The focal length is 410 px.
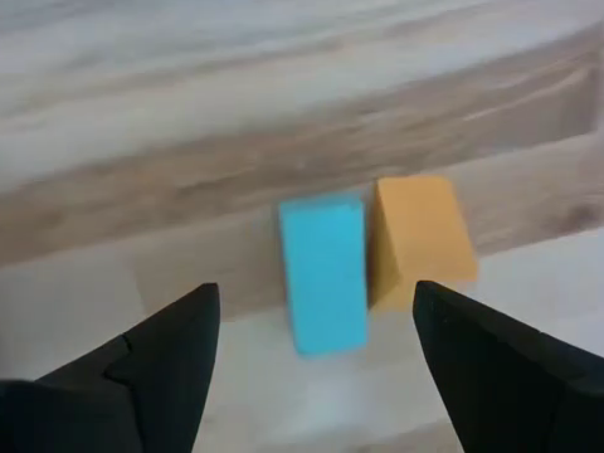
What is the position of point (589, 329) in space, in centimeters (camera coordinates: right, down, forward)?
(14.2, 5.1, 20.7)

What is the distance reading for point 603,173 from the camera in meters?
0.177

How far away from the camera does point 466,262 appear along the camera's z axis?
14.5 centimetres

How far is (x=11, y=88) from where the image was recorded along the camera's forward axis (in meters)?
0.121

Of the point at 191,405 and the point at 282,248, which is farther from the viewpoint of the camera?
the point at 282,248

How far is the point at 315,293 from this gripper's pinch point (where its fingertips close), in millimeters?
39

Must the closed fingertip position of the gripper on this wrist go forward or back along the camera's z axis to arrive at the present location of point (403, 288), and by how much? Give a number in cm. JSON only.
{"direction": "forward", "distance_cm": 3.5}

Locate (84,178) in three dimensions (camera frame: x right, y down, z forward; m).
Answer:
(-0.074, -0.017, 0.135)

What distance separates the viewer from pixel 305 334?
0.507 ft

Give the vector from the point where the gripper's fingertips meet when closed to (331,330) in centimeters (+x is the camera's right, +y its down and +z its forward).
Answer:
(0.7, 1.9, 4.6)

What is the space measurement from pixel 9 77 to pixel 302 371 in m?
0.156

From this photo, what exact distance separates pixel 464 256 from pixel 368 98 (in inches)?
2.55

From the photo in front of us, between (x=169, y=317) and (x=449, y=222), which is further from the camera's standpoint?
(x=449, y=222)

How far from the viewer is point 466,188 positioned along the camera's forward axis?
0.166m

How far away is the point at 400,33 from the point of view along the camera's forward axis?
140mm

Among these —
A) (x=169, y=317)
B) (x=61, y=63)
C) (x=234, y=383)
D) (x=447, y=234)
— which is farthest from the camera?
(x=234, y=383)

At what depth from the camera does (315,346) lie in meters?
0.157

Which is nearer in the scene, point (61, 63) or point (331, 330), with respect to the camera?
point (61, 63)

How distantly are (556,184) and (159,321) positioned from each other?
0.168 m

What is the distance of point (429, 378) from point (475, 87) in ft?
0.433

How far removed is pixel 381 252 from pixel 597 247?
10.9 centimetres

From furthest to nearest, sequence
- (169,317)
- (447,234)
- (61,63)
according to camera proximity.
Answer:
(447,234)
(61,63)
(169,317)

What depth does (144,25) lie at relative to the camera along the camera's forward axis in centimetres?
12.3

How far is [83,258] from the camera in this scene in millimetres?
144

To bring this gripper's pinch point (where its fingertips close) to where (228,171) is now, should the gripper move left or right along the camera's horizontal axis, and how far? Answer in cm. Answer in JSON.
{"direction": "left", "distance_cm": 3.0}

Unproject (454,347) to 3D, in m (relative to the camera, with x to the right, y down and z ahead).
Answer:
(0.032, 0.026, 0.087)
